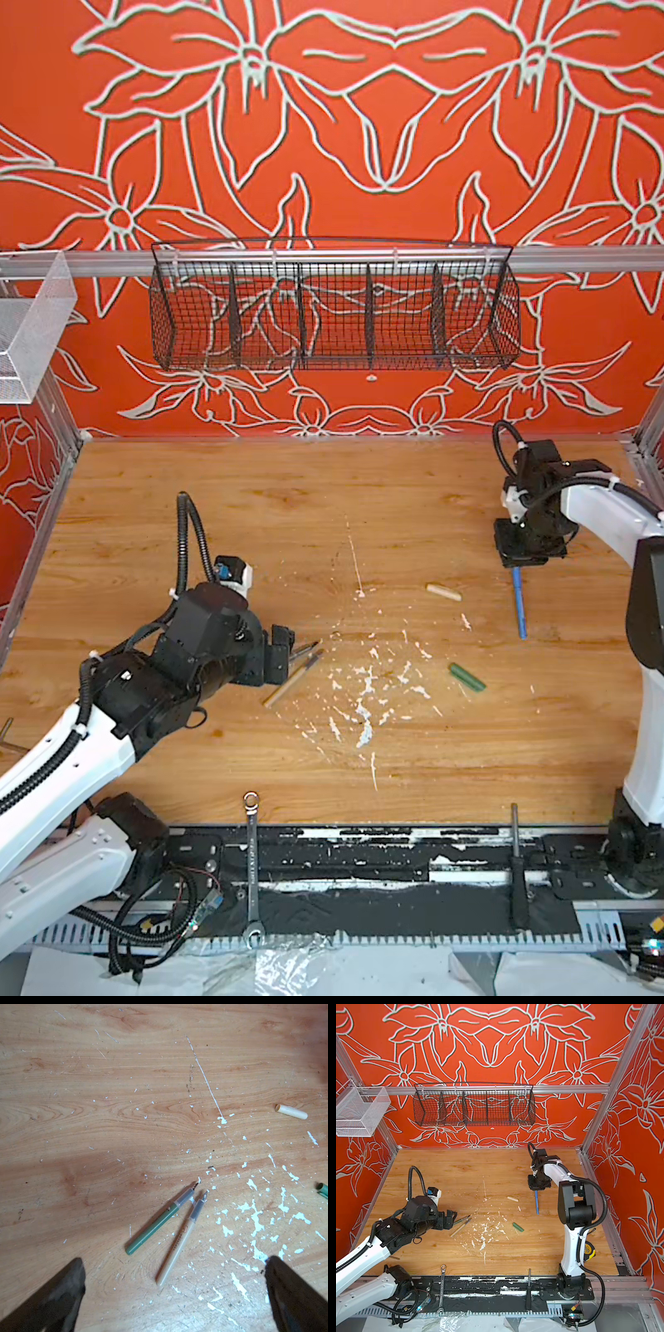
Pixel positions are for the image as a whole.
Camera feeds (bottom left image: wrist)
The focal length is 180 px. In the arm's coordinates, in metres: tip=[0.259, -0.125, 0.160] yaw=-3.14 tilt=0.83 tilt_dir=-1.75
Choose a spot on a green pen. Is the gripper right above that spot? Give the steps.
Green pen: pixel (156, 1225)
Spot straight below the gripper: (148, 1247)
Error right in the picture ≈ 0.007 m
Error up in the picture ≈ 0.024 m
Picture right, in the arm's axes = (cos(yaw), sin(yaw)) = (cos(-3.14), sin(-3.14)) = (-1.000, -0.002)
Picture up, in the arm's axes = (-sin(yaw), cos(yaw)) = (0.002, -1.000)
Move = error right · picture right + error up · picture up = 0.007 · (-1.000, -0.002) + 0.024 · (0.002, -1.000) = (-0.007, -0.024) m
Goal = tip + move = (0.259, -0.125) + (-0.007, -0.024) = (0.252, -0.149) m
Length of the move = √((-0.007)² + (-0.024)²) = 0.025 m
Lined up (within 0.02 m)? 0.025 ≥ 0.02, so no
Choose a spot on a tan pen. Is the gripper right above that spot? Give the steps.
Tan pen: pixel (179, 1245)
Spot straight below the gripper: (148, 1247)
Error right in the picture ≈ 0.037 m
Error up in the picture ≈ 0.002 m
Picture right, in the arm's axes = (cos(yaw), sin(yaw)) = (cos(-3.14), sin(-3.14)) = (-1.000, -0.002)
Picture up, in the arm's axes = (-sin(yaw), cos(yaw)) = (0.002, -1.000)
Move = error right · picture right + error up · picture up = 0.037 · (-1.000, -0.002) + 0.002 · (0.002, -1.000) = (-0.037, -0.002) m
Goal = tip + move = (0.259, -0.125) + (-0.037, -0.002) = (0.222, -0.127) m
Length of the move = √((-0.037)² + (-0.002)²) = 0.037 m
Lined up (within 0.02 m)? 0.037 ≥ 0.02, so no
